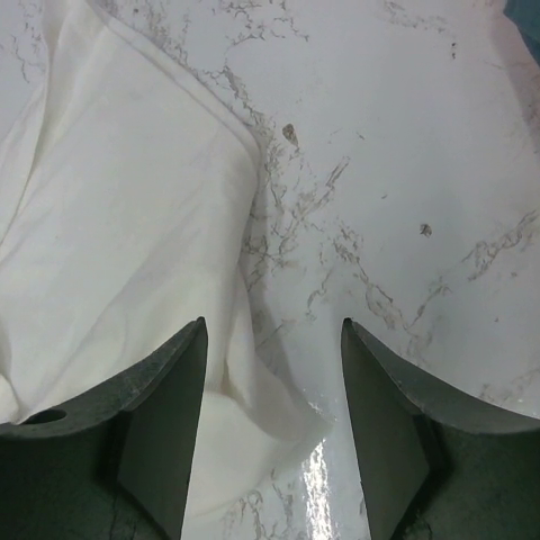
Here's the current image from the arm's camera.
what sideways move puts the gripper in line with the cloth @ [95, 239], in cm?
left: 11.9 centimetres
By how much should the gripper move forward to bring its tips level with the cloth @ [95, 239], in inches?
approx. 4.9 inches
